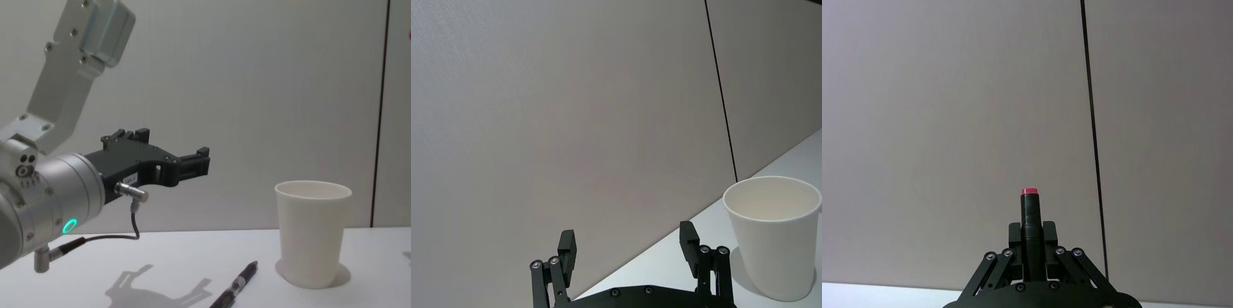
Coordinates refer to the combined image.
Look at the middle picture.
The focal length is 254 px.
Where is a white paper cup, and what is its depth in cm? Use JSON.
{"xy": [773, 238], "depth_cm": 23.7}
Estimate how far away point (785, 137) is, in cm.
56.8
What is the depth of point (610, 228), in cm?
36.4
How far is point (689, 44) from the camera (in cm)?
39.7
